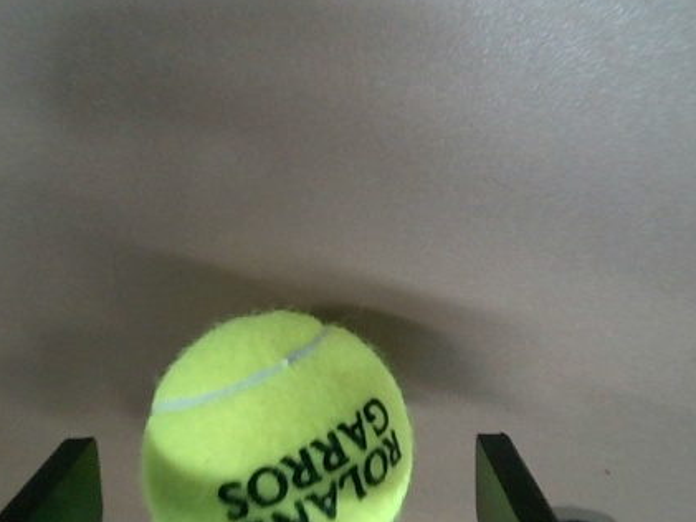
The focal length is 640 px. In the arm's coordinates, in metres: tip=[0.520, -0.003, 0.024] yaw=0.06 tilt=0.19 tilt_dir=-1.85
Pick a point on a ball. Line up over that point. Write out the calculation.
Ball: at (278, 465)
Where the gripper would land: (288, 453)
Offset right in the image: about 0.002 m
Offset up in the image: about 0.017 m
Image right, in the arm's axes = (cos(yaw), sin(yaw)) = (cos(0.06), sin(0.06)) = (0.998, 0.060)
Image up, in the arm's axes = (-sin(yaw), cos(yaw)) = (-0.060, 0.998)
Move = offset right * image right + offset up * image up = 0.002 * (0.998, 0.060) + 0.017 * (-0.060, 0.998) = (0.001, 0.017) m
New position = tip + move = (0.520, -0.003) + (0.001, 0.017) = (0.521, 0.014) m
Length of the move = sqrt(0.001^2 + 0.017^2) = 0.017 m
Already lined up (within 0.02 m)? 0.017 < 0.02, so yes
